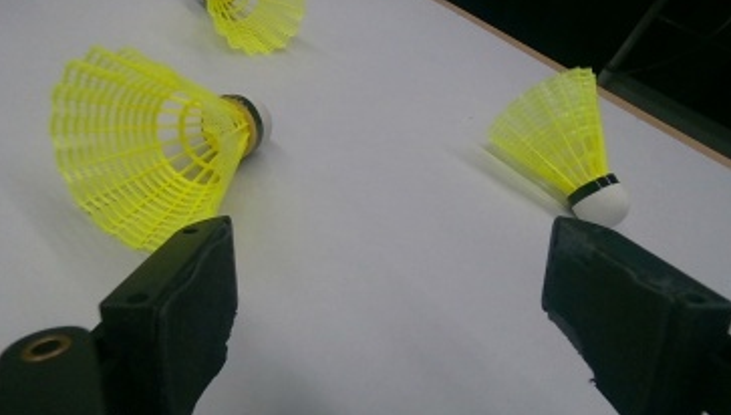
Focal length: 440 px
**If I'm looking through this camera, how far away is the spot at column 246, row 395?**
approx. 125 millimeters

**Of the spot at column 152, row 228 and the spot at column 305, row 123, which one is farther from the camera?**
the spot at column 305, row 123

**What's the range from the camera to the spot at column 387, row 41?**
approx. 348 millimeters

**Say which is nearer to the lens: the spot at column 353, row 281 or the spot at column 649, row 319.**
the spot at column 649, row 319

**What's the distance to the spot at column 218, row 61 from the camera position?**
approx. 251 millimeters

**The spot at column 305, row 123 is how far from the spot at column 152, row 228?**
approx. 106 millimeters

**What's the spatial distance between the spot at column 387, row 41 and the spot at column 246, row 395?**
approx. 295 millimeters

